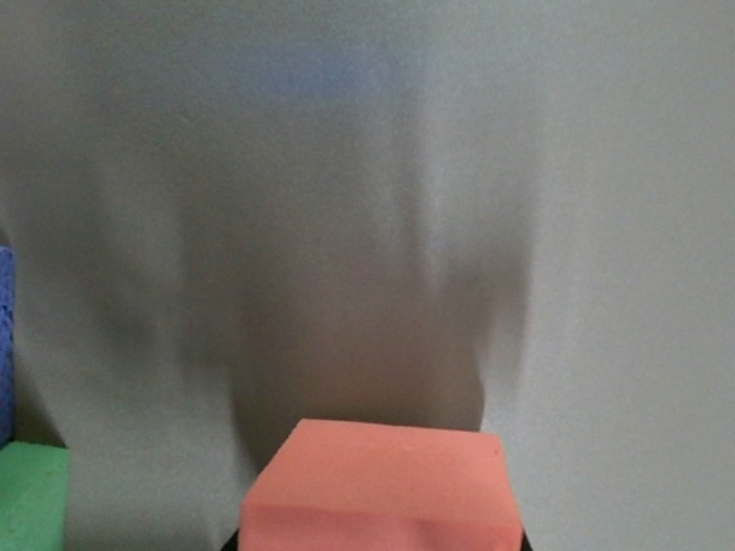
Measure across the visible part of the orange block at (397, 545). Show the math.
Physical span ≈ 6.0 cm
Edge pixels: (239, 544), (519, 547)
Span in pixels = √((519 − 239)² + (547 − 544)²) = 280 px
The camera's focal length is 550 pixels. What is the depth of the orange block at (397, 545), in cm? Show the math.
Depth = focal length × physical span ÷ span in pixels = 550 × 6.0 ÷ 280 = 11.8 cm
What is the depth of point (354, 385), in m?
0.174
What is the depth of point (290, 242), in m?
0.157
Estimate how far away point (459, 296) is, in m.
0.168
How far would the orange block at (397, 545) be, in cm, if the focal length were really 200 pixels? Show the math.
Depth = focal length × physical span ÷ span in pixels = 200 × 6.0 ÷ 280 = 4.3 cm
